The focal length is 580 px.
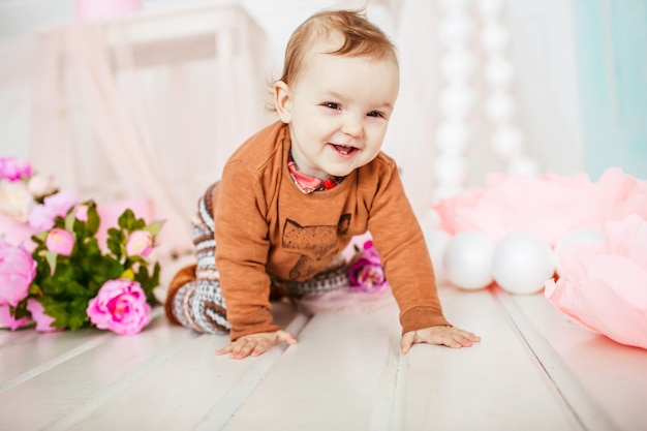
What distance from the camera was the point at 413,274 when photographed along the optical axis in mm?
928

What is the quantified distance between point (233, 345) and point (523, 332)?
45cm

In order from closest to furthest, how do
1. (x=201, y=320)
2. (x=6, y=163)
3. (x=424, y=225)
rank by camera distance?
(x=201, y=320), (x=6, y=163), (x=424, y=225)

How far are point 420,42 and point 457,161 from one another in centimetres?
42

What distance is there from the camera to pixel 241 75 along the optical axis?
6.74 ft

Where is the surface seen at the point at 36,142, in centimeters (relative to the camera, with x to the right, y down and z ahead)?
(-104, -26, 210)

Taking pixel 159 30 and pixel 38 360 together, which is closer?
pixel 38 360

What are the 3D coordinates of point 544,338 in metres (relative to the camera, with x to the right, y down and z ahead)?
(0.32, 0.18, 0.85)

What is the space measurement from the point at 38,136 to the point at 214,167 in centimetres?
63

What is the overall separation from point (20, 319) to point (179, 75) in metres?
1.30

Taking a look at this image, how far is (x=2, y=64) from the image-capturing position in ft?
7.00

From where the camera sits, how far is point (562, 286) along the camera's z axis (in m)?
0.77

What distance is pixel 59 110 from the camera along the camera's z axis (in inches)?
83.2

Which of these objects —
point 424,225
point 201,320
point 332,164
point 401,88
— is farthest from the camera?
point 401,88

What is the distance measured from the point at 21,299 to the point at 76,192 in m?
1.11

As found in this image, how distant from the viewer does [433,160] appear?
202 centimetres

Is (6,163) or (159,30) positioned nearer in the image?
(6,163)

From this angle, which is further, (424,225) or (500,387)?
(424,225)

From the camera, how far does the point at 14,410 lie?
2.31 ft

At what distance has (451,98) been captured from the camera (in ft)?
6.32

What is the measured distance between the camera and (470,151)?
7.02 feet

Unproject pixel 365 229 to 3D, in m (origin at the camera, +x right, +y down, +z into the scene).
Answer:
(0.07, 0.03, 1.02)

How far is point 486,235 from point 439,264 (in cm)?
12
